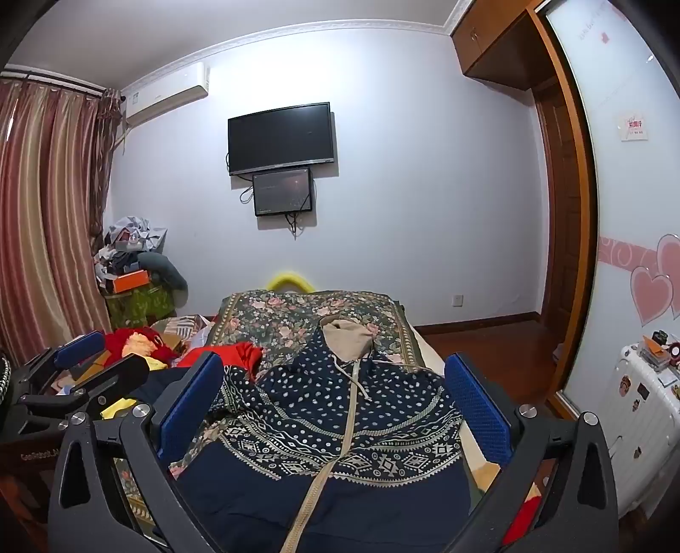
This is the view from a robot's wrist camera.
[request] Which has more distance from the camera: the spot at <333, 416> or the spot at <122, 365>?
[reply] The spot at <333, 416>, I'd say.
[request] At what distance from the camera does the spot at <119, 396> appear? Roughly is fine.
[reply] 9 cm from the camera.
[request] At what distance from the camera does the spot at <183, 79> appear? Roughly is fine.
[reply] 132 cm or so.
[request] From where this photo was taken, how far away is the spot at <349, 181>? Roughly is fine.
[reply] Its depth is about 164 cm.
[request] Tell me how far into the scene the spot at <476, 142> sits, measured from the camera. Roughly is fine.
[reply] 151 cm or so.
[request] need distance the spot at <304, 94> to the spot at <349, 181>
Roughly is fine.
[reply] Around 73 cm, point to point.
